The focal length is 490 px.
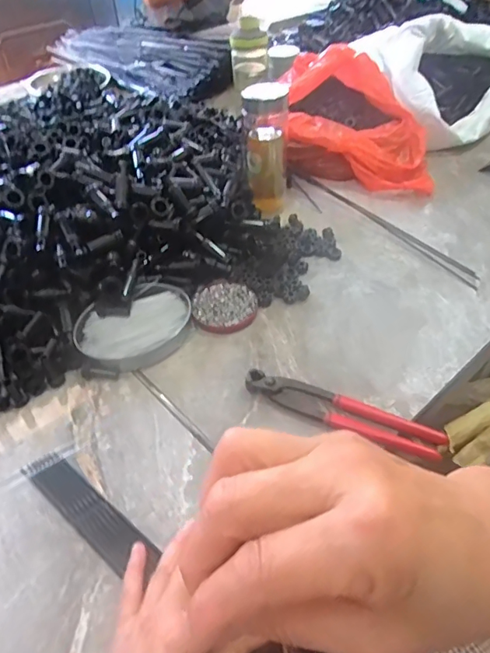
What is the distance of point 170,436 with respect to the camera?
1.589ft

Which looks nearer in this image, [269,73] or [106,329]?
[106,329]

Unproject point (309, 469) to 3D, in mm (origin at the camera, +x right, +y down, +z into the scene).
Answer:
(23, 51, 174)

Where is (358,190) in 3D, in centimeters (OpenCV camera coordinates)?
(18.6, -22.3, 80.5)

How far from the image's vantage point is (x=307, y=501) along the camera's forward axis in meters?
0.165

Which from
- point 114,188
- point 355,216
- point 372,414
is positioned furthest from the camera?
point 355,216

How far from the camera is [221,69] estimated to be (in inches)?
41.30

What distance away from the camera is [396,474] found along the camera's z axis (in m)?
0.169

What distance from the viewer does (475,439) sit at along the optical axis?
64.0 cm

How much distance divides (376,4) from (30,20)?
4.370ft

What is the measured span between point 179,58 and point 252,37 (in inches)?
10.72

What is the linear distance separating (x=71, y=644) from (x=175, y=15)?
1642mm

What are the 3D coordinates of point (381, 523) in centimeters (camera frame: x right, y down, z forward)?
(4.2, 6.0, 14.9)

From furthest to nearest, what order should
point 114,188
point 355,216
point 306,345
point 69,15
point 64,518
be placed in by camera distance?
point 69,15
point 355,216
point 114,188
point 306,345
point 64,518

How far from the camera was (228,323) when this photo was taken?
0.583 meters

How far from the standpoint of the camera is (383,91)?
0.865m

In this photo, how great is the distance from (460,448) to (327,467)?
54.1 cm

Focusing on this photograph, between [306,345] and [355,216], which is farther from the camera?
[355,216]

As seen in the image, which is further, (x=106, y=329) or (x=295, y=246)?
(x=295, y=246)

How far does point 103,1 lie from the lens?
187.3 cm

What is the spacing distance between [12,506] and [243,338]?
0.289 meters

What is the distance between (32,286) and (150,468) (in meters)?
0.270

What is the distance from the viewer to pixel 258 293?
2.022 ft
